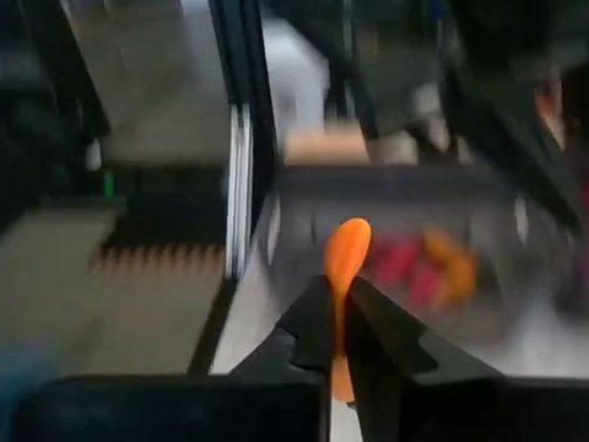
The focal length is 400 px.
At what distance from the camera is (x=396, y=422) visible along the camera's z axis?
64mm

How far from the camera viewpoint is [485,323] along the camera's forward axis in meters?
0.29

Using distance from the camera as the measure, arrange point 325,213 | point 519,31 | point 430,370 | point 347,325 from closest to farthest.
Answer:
point 430,370
point 347,325
point 519,31
point 325,213

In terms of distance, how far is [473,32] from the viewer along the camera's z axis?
174mm

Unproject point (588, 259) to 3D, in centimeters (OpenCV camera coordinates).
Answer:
(20.0, 2.6, 26.5)

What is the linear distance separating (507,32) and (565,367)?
0.710ft

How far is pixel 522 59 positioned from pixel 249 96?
0.28 meters

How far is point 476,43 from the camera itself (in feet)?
0.57

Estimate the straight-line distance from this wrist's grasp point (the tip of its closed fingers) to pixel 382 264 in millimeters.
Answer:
236

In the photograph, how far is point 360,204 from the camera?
1.293 ft

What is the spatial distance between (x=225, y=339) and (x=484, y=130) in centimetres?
22.1

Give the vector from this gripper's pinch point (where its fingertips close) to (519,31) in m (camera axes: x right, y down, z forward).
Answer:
(0.085, -0.101, 0.061)

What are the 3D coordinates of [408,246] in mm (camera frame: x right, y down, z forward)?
(100, 22, 348)

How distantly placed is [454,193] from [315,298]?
0.34m

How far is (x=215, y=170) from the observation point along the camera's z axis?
0.46 metres

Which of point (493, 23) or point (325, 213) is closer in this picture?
point (493, 23)

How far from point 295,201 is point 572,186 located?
25.7 cm

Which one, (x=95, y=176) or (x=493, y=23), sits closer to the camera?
(x=493, y=23)

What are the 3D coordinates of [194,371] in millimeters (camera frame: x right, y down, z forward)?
(-70, 105, 278)

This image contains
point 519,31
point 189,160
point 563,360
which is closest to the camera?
point 519,31

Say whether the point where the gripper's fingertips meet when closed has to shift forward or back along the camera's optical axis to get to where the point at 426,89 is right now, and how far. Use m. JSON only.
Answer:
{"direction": "forward", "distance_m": 0.081}

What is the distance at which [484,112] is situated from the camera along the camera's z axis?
17.8cm

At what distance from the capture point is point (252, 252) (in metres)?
0.36

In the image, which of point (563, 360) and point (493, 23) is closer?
point (493, 23)

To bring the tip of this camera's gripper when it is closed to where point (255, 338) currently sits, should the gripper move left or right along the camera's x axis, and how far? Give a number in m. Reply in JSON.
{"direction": "left", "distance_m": 0.041}

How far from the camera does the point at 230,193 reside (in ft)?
1.26

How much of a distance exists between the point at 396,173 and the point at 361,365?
1.079 feet
